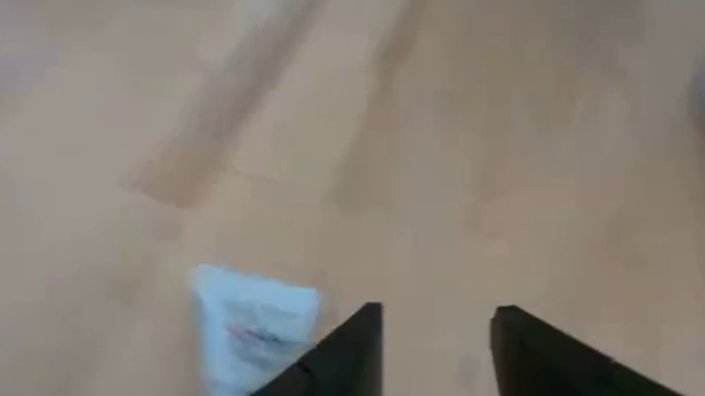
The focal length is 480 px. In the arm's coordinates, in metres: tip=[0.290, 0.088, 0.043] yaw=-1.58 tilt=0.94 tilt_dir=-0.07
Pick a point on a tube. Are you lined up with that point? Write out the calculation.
Tube: pixel (252, 330)
Going straight down, the gripper lands at: (406, 392)
Gap right in the picture ≈ -0.052 m
Gap up in the picture ≈ 0.017 m
Picture right, in the arm's axes = (cos(yaw), sin(yaw)) = (cos(-1.58), sin(-1.58)) = (-0.009, -1.000)
Picture up, in the arm's axes = (-sin(yaw), cos(yaw)) = (1.000, -0.009)
Move = gap right × picture right + gap up × picture up = -0.052 × (-0.009, -1.000) + 0.017 × (1.000, -0.009) = (0.017, 0.052) m
New position = tip + move = (0.290, 0.088) + (0.017, 0.052) = (0.307, 0.140) m
Length of the move = √(0.017² + 0.052²) = 0.055 m
Lined up (within 0.02 m)? 0.055 ≥ 0.02, so no
